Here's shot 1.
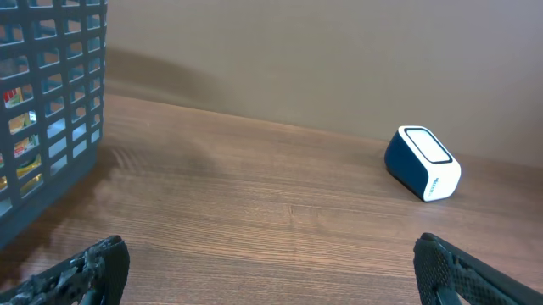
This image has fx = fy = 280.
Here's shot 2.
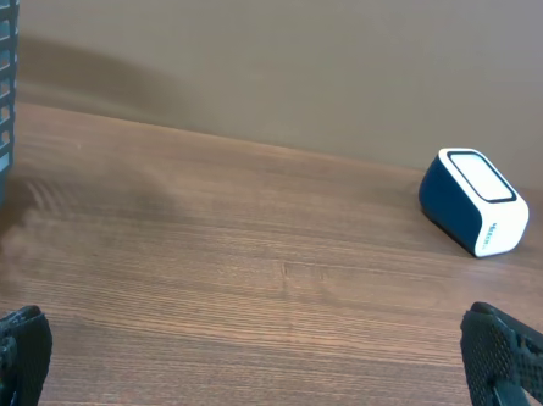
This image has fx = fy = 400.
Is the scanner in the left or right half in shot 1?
Right.

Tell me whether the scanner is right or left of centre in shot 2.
Right.

